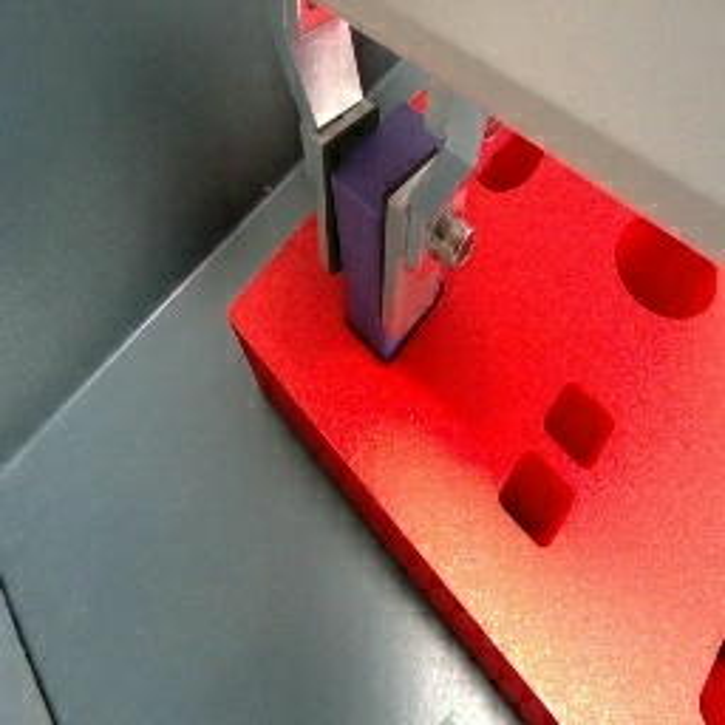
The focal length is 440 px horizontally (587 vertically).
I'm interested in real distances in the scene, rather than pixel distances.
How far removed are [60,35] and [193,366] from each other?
0.377 ft

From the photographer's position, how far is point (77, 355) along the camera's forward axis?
21.7cm

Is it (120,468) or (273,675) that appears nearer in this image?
(273,675)

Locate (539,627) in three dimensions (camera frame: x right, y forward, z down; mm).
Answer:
(53, 125, 57)

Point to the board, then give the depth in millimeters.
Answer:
(511, 369), 154 millimeters

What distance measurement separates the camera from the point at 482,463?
14.3 cm

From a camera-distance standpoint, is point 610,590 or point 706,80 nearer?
point 706,80

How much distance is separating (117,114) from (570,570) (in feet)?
0.722

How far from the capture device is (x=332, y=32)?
0.123m

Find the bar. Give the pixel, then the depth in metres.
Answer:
(363, 222), 0.131 metres

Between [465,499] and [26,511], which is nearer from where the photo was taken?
[465,499]

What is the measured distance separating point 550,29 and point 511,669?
0.123m

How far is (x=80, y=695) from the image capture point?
6.86 inches

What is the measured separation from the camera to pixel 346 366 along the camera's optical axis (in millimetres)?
160

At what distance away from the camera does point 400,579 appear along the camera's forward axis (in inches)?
7.10

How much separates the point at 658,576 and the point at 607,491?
0.84 inches

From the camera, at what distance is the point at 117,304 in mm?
222

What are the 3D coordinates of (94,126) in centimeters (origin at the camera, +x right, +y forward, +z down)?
(-11.2, 18.8, -7.6)

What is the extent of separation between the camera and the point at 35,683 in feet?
0.559
